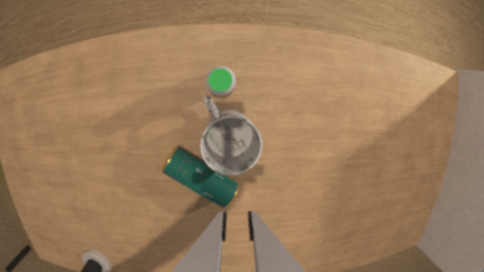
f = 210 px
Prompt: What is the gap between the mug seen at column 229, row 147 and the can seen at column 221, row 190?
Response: About 0.8 inches.

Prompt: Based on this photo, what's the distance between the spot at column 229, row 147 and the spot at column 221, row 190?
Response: About 3.1 inches.

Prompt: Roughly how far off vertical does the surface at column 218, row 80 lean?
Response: About 90°.

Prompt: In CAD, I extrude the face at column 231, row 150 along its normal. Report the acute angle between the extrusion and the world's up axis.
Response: About 1°.

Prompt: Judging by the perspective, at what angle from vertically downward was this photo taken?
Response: About 14°.

